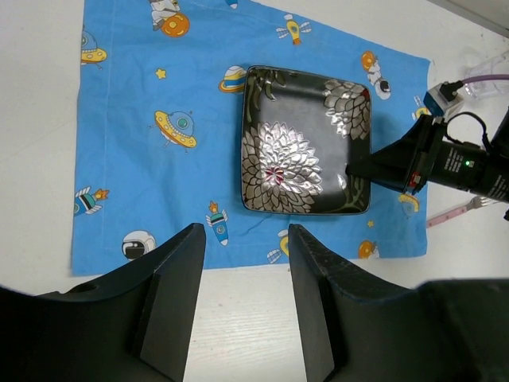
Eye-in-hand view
In 3D, how far are the fingertips from the black square floral plate located at (306,122) (centimetres)? Answer in a sentence. Answer: The gap from the gripper tips to the black square floral plate located at (306,122) is around 32cm.
